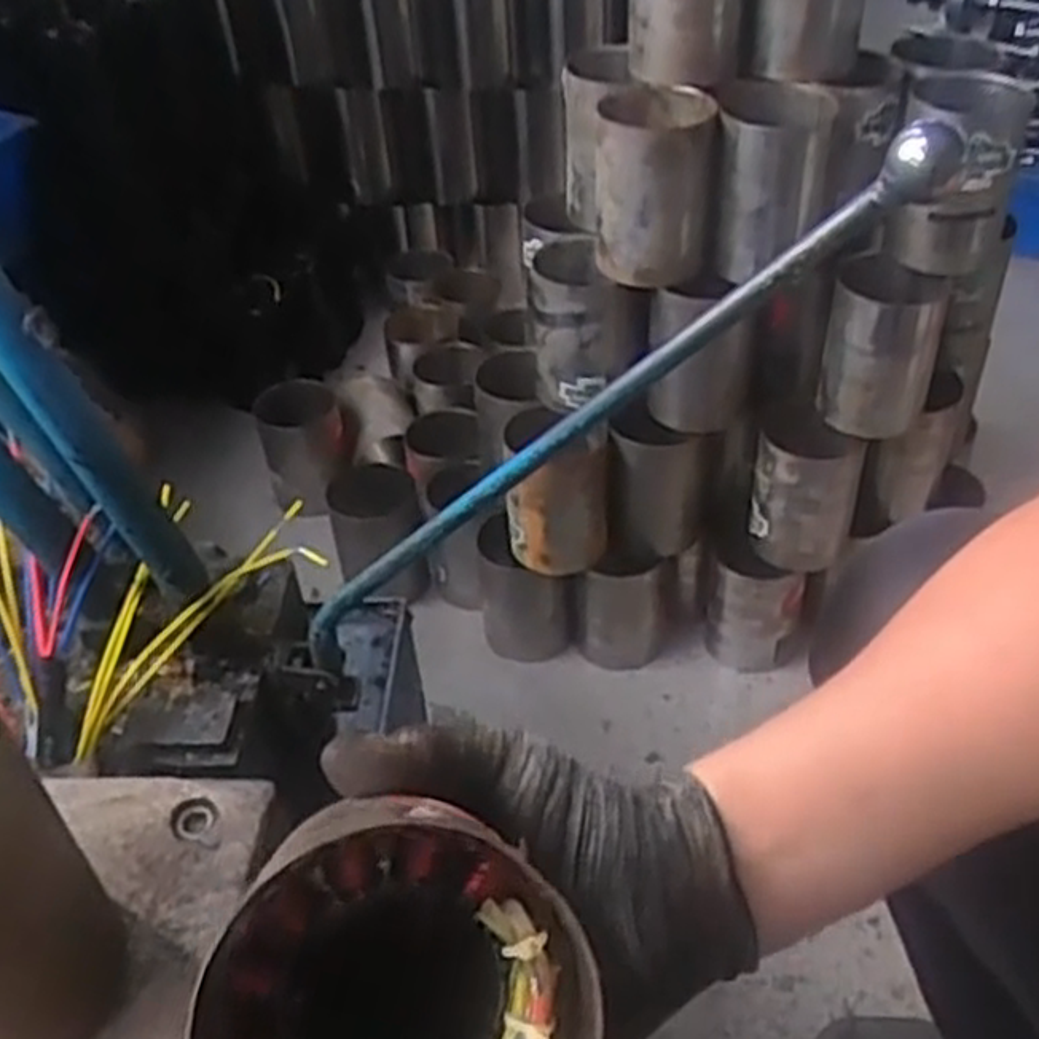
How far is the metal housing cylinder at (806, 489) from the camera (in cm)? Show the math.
Opposite edges: (811, 408), (779, 569)
True size ≈ 15.0 cm
Size in the image = sqrt((811 - 779)^2 + (569 - 408)^2) = 164 px
Focal length ≈ 1100 px
Distance from the camera = focal length * true size / size in the image = 1100 * 15.0 / 164 = 100.6 cm
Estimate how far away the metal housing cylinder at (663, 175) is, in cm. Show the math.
Opposite edges: (658, 86), (648, 290)
True size ≈ 16.3 cm
Size in the image = sqrt((658 - 648)^2 + (290 - 86)^2) = 204 px
Distance from the camera = focal length * true size / size in the image = 1100 * 16.3 / 204 = 87.9 cm
